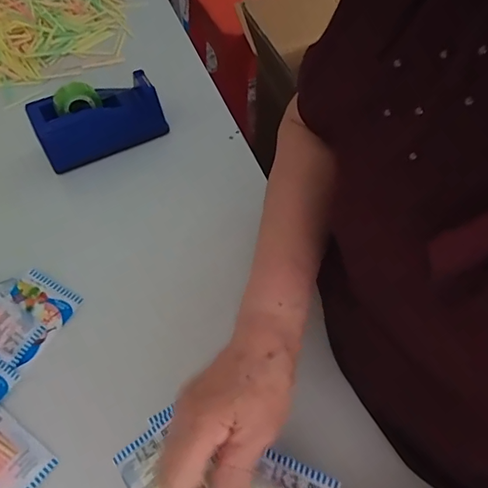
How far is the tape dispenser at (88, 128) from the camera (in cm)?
54.0
